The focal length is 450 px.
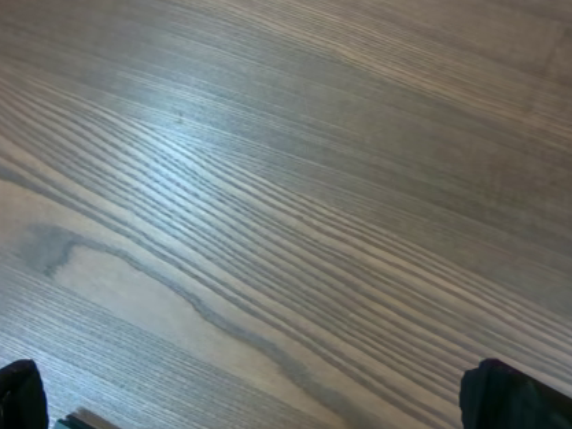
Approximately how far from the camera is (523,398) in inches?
3.22

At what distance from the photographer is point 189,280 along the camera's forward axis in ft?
1.16

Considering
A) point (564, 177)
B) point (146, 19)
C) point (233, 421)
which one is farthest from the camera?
point (146, 19)

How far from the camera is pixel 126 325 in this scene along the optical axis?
1.142 ft

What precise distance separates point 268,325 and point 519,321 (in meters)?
0.19

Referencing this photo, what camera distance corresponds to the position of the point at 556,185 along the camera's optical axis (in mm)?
358

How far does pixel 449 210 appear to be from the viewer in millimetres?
357

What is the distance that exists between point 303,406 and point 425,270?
13.9cm

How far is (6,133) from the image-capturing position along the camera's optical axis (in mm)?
389

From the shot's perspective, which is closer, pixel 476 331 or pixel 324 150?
pixel 476 331

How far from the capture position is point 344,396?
331mm

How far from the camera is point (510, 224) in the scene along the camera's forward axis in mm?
353

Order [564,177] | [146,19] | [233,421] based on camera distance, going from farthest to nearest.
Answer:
1. [146,19]
2. [564,177]
3. [233,421]

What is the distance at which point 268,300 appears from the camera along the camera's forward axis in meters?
0.35

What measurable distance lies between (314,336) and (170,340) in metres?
0.11

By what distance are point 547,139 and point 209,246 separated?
284mm

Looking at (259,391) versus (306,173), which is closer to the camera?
(259,391)

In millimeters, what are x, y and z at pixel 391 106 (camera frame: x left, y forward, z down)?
(-87, 378, -90)

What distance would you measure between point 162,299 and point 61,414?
4.73 inches

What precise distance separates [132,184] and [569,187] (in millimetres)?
351

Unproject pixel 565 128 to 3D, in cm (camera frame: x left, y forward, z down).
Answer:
(-22.2, 36.7, -6.8)

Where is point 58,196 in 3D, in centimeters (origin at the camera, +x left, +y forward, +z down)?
(19.7, 37.4, -1.5)
